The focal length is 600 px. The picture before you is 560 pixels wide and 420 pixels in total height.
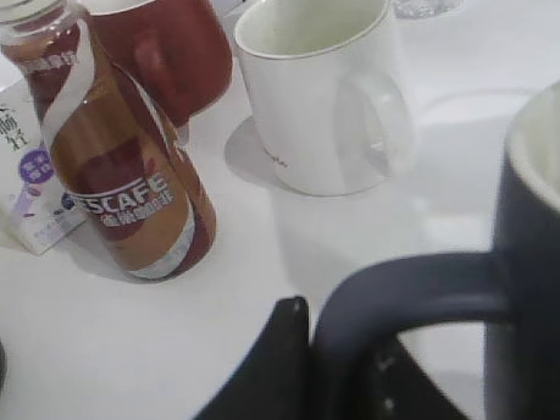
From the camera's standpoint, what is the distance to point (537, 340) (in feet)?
0.288

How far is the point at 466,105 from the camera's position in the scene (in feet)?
1.134

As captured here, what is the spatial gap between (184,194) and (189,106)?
0.139m

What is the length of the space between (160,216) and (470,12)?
27.5 cm

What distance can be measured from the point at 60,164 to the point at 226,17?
304 millimetres

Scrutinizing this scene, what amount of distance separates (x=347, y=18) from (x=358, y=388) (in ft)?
0.860

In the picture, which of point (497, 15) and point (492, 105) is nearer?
point (492, 105)

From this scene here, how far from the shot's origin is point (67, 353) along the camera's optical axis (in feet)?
0.967

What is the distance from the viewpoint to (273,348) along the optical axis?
0.317 feet

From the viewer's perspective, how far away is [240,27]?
304 millimetres

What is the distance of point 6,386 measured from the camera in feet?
0.956

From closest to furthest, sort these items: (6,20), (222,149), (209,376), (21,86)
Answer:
1. (6,20)
2. (209,376)
3. (21,86)
4. (222,149)

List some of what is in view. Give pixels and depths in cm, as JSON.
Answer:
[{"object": "white mug", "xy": [325, 81], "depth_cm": 27.3}]

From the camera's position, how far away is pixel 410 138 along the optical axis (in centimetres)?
29.2

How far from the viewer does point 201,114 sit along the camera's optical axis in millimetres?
418

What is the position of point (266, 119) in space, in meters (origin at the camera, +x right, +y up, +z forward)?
(-0.007, 0.047, 0.306)

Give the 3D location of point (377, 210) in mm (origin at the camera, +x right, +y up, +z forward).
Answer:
(50, 0, 305)

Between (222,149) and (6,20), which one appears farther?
(222,149)
